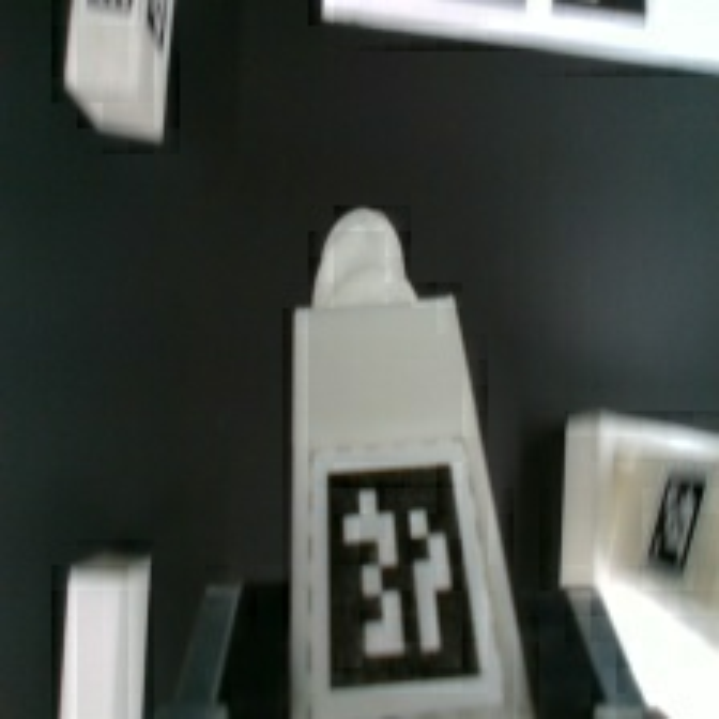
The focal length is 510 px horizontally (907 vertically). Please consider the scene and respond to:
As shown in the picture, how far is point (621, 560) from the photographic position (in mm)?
202

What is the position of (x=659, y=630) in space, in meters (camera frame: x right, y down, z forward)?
(0.135, 0.071, 0.232)

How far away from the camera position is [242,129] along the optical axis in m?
0.24

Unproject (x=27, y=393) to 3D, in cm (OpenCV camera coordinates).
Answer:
(-15.3, 1.0, 23.0)

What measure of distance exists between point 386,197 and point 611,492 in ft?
0.40

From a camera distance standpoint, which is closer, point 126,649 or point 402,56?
point 126,649

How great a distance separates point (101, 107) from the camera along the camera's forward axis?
0.22 metres

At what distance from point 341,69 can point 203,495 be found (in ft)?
0.43

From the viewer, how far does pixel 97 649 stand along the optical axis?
19.6 cm

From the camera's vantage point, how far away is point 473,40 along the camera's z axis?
0.25m

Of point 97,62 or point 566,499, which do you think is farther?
point 566,499

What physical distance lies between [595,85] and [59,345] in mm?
264

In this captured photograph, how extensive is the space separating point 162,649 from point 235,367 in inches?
3.03

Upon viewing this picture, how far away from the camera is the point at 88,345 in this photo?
0.23 metres

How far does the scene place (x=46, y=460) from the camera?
22.8 centimetres

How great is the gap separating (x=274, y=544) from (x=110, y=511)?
0.07 m

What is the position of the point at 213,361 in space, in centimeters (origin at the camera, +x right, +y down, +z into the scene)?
(-7.0, 0.2, 23.4)

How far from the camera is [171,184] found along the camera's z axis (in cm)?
23.9

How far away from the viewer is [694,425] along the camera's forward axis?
24.3 cm

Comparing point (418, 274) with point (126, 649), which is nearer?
point (126, 649)

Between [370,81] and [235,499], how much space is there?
128mm
